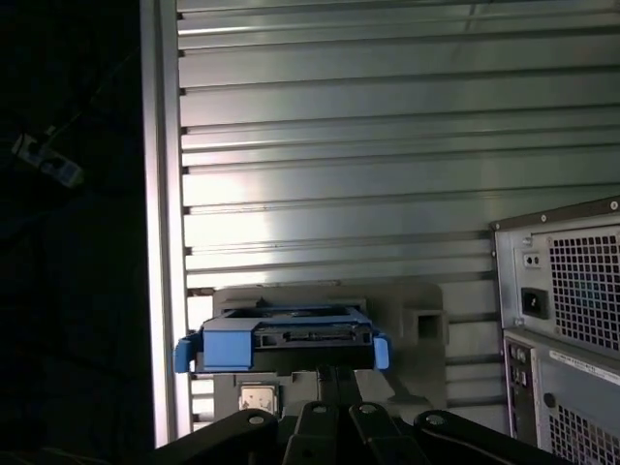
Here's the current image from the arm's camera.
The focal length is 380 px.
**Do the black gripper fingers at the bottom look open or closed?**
Apparently closed

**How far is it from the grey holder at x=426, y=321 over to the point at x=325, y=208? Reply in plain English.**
Roughly 13.9 cm.

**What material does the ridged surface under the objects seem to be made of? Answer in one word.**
Metal

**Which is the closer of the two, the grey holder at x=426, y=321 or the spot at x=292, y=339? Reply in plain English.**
The spot at x=292, y=339.

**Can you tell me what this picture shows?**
A black robot gripper is over a ridged silvery surface, near a black part with blue brackets in a grey holder, with a grey computer-like case with mesh vents at the right.

